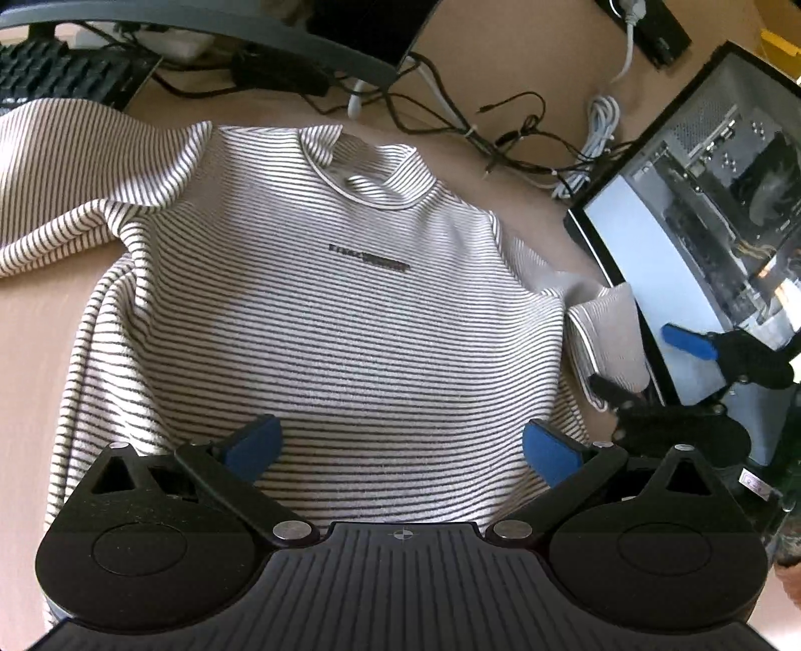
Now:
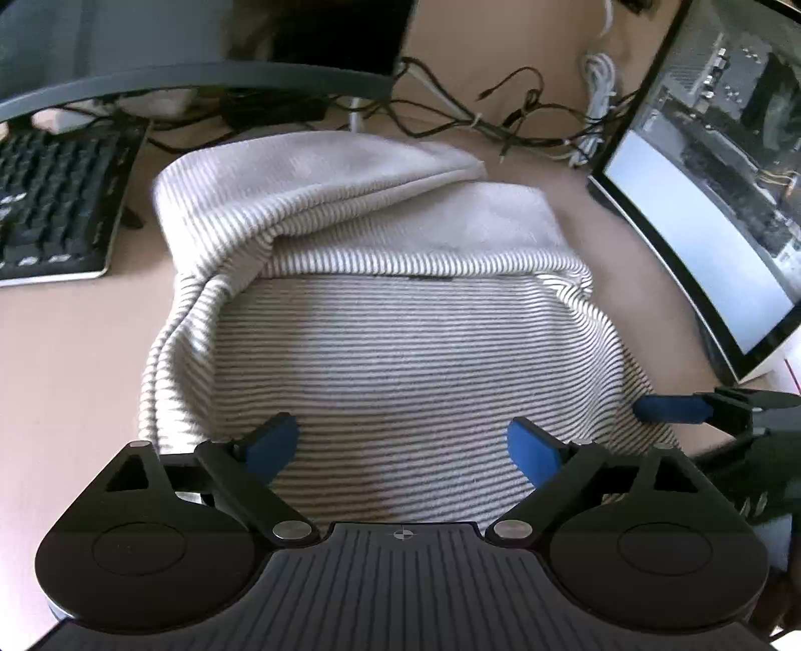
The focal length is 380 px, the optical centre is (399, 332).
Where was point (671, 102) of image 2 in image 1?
[667, 158]
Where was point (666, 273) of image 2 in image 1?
hidden
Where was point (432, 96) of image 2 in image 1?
[434, 98]
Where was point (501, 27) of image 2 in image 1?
[520, 49]
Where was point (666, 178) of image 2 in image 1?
[643, 228]
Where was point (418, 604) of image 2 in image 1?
on the gripper
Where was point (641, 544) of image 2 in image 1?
on the gripper
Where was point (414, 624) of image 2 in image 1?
on the gripper
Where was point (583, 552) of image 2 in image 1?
on the gripper
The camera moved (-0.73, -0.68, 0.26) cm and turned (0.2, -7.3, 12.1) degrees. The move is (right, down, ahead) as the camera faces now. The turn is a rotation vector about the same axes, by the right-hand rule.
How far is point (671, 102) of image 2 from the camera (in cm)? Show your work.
Same point in image 1: (667, 158)
Lens distortion: too large to triangulate
Depth by eye ≈ 30.7 cm
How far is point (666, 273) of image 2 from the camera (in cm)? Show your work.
Same point in image 1: hidden, so can't triangulate
Depth by eye ≈ 38.5 cm
